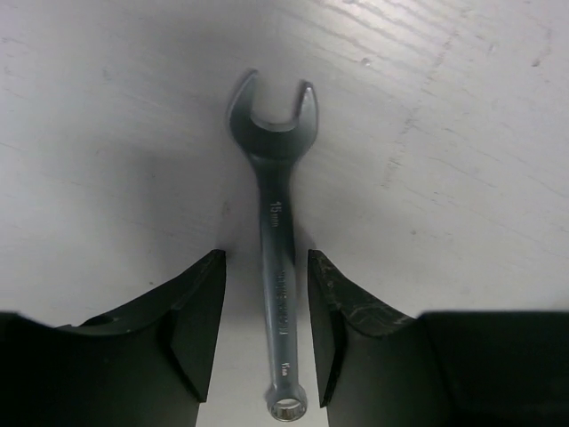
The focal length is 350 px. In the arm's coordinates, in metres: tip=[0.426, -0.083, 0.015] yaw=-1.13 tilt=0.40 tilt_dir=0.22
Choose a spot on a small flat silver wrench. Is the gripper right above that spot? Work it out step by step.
Small flat silver wrench: pixel (277, 258)
Going straight down, the gripper lands at: (265, 256)
Offset right in the picture ~ 0.005 m
Offset up in the picture ~ 0.001 m
Picture right, in the arm's axes = (cos(yaw), sin(yaw)) = (cos(-1.13), sin(-1.13)) = (0.427, -0.904)
Picture up, in the arm's axes = (-sin(yaw), cos(yaw)) = (0.904, 0.427)
Move = offset right * picture right + offset up * picture up = 0.005 * (0.427, -0.904) + 0.001 * (0.904, 0.427) = (0.003, -0.004) m
New position = tip + move = (0.426, -0.083) + (0.003, -0.004) = (0.429, -0.087) m
Distance to move = sqrt(0.003**2 + (-0.004)**2) = 0.005 m
Lined up (within 0.02 m)? 0.005 < 0.02, so yes
